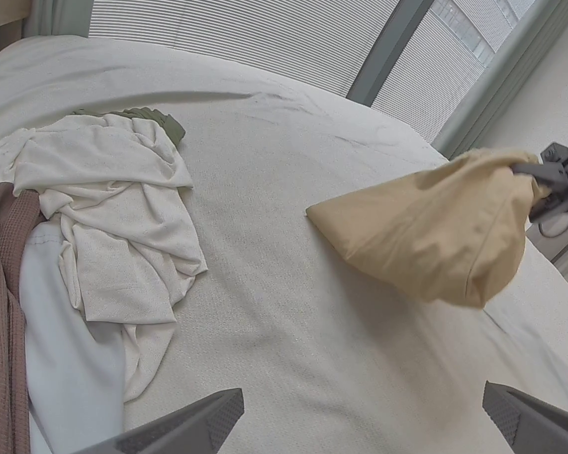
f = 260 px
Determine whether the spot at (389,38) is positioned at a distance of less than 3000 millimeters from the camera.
Yep
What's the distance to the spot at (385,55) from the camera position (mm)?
1183
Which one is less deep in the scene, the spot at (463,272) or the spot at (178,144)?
spot at (463,272)
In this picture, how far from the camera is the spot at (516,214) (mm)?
151
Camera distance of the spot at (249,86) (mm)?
711
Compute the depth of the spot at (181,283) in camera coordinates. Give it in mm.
210
